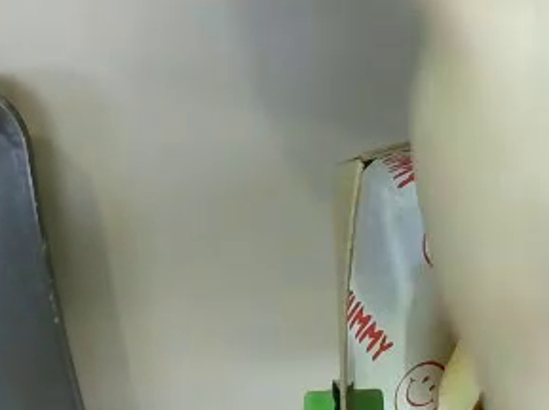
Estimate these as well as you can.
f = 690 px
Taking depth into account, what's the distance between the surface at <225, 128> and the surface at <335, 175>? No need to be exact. roughly 5 centimetres
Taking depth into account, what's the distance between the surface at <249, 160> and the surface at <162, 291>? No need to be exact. roughly 8 centimetres
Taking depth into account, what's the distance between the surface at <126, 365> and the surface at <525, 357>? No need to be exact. roughly 25 centimetres
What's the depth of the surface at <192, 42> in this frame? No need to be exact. The depth is 30 centimetres.
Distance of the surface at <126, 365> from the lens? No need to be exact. 34 centimetres or so.
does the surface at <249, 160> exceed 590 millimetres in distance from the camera no
